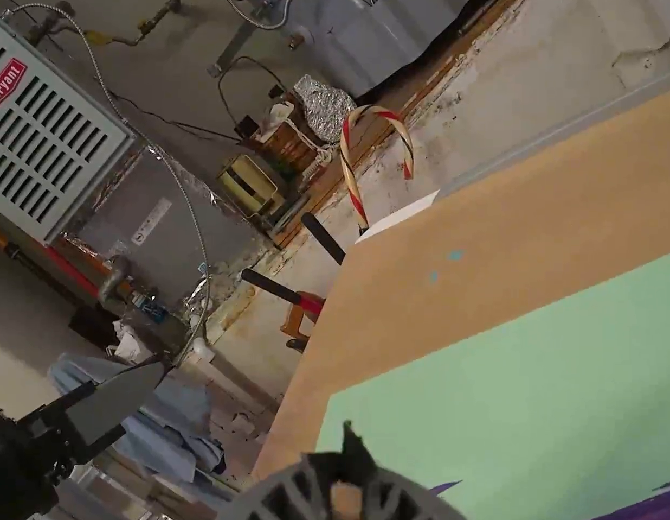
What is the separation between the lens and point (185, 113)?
1972 mm

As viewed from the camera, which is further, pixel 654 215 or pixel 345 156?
pixel 345 156

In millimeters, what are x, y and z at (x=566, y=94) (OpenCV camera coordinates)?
(674, -493, 1533)

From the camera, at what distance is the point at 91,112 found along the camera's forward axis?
4.056 ft

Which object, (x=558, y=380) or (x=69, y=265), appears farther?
(x=69, y=265)

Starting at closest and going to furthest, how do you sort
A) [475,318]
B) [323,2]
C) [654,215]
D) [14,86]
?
[654,215] → [475,318] → [14,86] → [323,2]

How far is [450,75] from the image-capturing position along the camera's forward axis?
1.432m

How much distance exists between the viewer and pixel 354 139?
156.5 centimetres

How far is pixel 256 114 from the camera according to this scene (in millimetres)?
2030

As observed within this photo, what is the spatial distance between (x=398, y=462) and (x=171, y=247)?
1.333m

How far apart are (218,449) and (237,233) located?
645mm

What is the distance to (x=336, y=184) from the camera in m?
1.423

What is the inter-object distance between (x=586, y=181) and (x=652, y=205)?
6.3 cm

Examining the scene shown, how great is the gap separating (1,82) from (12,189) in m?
0.247

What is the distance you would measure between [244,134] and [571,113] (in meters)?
1.020

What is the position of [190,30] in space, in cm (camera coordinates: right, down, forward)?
(-52.3, -83.8, 192.9)

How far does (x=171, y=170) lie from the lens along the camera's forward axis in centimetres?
136.6

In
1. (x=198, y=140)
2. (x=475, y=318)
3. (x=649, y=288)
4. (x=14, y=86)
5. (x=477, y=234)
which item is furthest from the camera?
(x=198, y=140)

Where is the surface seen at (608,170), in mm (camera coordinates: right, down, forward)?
(177, -60, 335)

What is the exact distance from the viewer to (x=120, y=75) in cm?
185.5

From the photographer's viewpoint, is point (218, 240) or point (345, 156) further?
point (218, 240)

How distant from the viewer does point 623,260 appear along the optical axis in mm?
274

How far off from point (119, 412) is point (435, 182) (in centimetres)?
128.4
